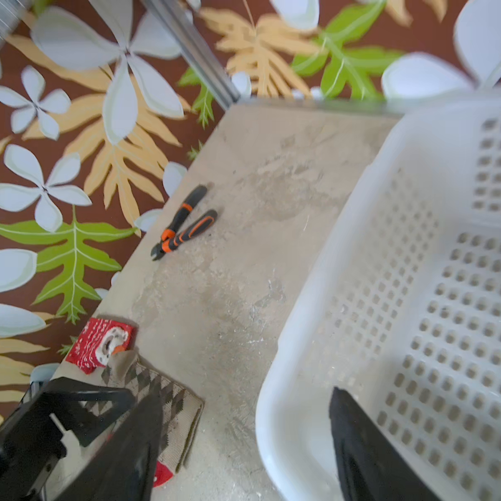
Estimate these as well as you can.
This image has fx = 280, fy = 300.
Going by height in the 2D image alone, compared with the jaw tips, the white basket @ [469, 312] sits higher.
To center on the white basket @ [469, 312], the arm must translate right.
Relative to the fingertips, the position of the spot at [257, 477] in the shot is lower.
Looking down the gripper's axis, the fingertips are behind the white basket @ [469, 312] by 11.6 cm.
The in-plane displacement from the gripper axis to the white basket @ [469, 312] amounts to 17.6 cm right and 5.1 cm down.
